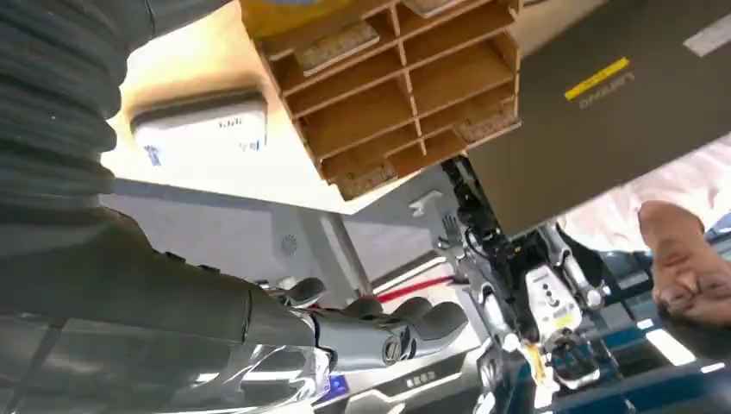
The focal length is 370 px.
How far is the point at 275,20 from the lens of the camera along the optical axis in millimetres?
274

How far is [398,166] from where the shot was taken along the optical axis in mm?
387
